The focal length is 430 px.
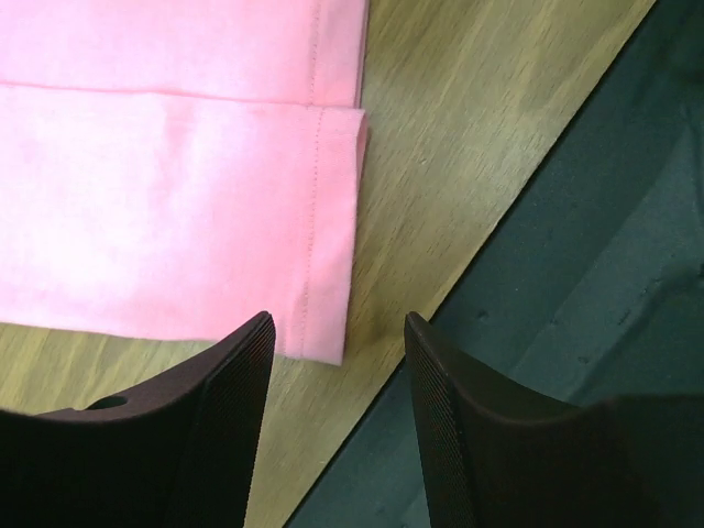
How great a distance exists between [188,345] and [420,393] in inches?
4.49

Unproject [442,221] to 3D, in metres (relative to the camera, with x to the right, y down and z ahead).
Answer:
(0.035, -0.019, 0.171)

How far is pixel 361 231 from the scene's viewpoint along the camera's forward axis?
17.5cm

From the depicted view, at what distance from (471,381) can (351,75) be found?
128 millimetres

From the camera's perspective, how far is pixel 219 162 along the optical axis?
0.18m

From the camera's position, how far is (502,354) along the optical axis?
177 millimetres

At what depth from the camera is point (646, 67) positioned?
0.514 feet

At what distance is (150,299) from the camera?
18.7cm

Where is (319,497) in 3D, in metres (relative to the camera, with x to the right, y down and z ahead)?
(-0.016, 0.103, 0.194)

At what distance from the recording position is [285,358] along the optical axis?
18.6cm

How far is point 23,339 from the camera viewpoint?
195 mm

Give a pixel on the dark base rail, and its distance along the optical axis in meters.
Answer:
(572, 275), 0.170 meters

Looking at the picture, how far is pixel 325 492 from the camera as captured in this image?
19.3 centimetres

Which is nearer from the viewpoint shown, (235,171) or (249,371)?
(249,371)

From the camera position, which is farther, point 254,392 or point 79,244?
point 79,244

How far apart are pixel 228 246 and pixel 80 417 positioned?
0.12 metres

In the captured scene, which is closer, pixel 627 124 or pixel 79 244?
pixel 627 124

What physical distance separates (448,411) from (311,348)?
10.3 cm
